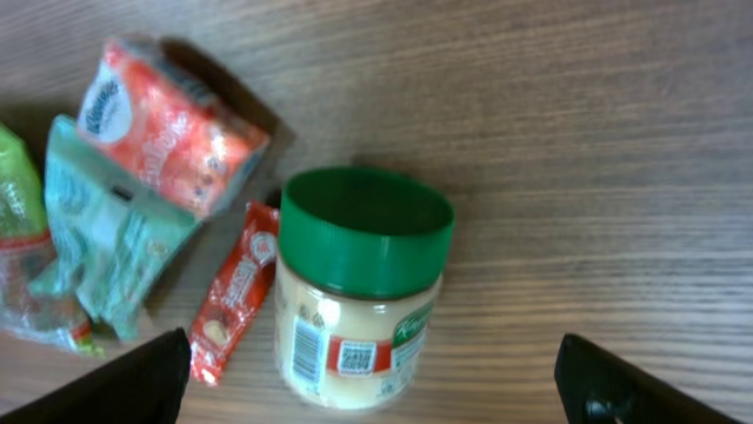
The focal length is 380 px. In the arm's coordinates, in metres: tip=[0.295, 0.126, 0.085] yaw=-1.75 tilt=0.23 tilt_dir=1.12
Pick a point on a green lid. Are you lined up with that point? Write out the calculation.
Green lid: pixel (367, 222)
Where the gripper would land: (394, 283)
Offset right in the picture ~ -0.010 m
Offset up in the picture ~ 0.017 m
Picture right, in the arm's axes = (cos(yaw), sin(yaw)) = (cos(-1.75), sin(-1.75)) = (-0.178, -0.984)
Picture up, in the arm's axes = (-sin(yaw), cos(yaw)) = (0.984, -0.178)
Move = offset right * picture right + offset up * picture up = -0.010 * (-0.178, -0.984) + 0.017 * (0.984, -0.178) = (0.019, 0.007) m
New position = tip + move = (0.295, 0.126) + (0.019, 0.007) = (0.314, 0.133) m
Length of the move = sqrt(0.019**2 + 0.007**2) = 0.02025 m
Lined up (within 0.02 m)? 0.02025 >= 0.02, so no
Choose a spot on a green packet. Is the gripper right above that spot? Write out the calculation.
Green packet: pixel (21, 206)
Where the gripper would land: (394, 283)
Offset right in the picture ~ -0.217 m
Offset up in the picture ~ -0.008 m (measured in the arm's xy plane; from this camera angle, the point appears above the landing spot)
Picture right, in the arm's axes = (cos(yaw), sin(yaw)) = (cos(-1.75), sin(-1.75)) = (-0.178, -0.984)
Picture up, in the arm's axes = (-sin(yaw), cos(yaw)) = (0.984, -0.178)
Move = offset right * picture right + offset up * picture up = -0.217 * (-0.178, -0.984) + (-0.008) * (0.984, -0.178) = (0.031, 0.215) m
New position = tip + move = (0.295, 0.126) + (0.031, 0.215) = (0.326, 0.341) m
Length of the move = sqrt(0.031**2 + 0.215**2) = 0.217 m
Lined up (within 0.02 m)? 0.217 >= 0.02, so no
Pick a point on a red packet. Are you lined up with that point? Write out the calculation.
Red packet: pixel (244, 278)
Where the gripper would land: (394, 283)
Offset right in the picture ~ -0.089 m
Offset up in the picture ~ -0.041 m
Picture right, in the arm's axes = (cos(yaw), sin(yaw)) = (cos(-1.75), sin(-1.75)) = (-0.178, -0.984)
Picture up, in the arm's axes = (-sin(yaw), cos(yaw)) = (0.984, -0.178)
Move = offset right * picture right + offset up * picture up = -0.089 * (-0.178, -0.984) + (-0.041) * (0.984, -0.178) = (-0.025, 0.095) m
New position = tip + move = (0.295, 0.126) + (-0.025, 0.095) = (0.270, 0.221) m
Length of the move = sqrt((-0.025)**2 + 0.095**2) = 0.098 m
Lined up (within 0.02 m)? 0.098 >= 0.02, so no
